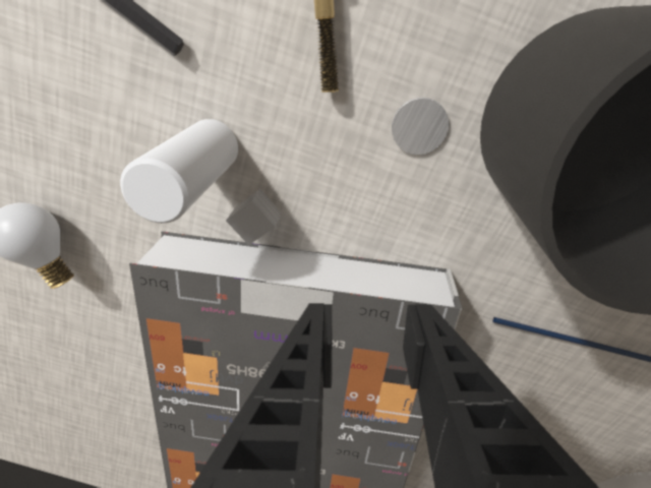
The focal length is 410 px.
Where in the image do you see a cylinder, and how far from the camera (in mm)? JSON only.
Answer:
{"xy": [178, 171], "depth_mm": 141}

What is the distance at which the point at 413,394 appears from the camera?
218mm

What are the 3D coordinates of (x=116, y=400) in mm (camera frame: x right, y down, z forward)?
(-153, 114, 300)

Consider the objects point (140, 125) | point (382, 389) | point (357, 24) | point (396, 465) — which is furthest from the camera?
point (396, 465)

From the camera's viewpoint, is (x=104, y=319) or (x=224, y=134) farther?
(x=104, y=319)

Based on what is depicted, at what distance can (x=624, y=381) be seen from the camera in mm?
243

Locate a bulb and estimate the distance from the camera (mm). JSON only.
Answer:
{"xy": [33, 241], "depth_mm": 206}

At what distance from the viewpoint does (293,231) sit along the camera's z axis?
217 millimetres

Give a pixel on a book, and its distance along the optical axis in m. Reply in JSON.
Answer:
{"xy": [242, 322], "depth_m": 0.206}

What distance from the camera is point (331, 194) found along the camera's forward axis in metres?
0.205

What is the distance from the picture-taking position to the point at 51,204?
0.225 metres

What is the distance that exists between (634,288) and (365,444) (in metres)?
0.167

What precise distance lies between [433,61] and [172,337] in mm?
183

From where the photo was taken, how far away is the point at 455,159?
19.0 centimetres

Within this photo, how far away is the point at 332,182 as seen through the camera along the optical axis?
0.202 m

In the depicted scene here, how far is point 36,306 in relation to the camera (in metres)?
0.263

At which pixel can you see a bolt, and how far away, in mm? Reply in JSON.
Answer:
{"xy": [328, 47], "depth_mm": 165}

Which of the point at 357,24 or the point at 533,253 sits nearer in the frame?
the point at 357,24

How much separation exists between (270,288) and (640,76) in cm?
17.7

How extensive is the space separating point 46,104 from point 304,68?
127 millimetres

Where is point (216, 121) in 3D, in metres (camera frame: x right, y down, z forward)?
(-0.051, -0.057, 0.190)

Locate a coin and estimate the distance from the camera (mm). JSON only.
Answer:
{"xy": [420, 125], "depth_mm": 182}
